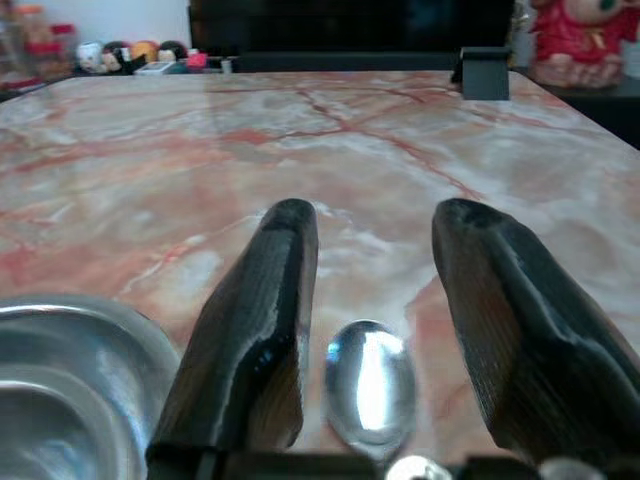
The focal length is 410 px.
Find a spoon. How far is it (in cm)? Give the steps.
Pixel: (369, 386)
Opposite edges: (326, 392), (415, 392)
Apparent size = 415 − 326 = 89 px
Real size ≈ 3.8 cm
Depth = focal length × real size ÷ apparent size = 410 × 3.8 ÷ 89 = 17.5 cm
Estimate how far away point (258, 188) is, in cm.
35.8
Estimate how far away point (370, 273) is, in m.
0.255
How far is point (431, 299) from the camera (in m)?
0.234
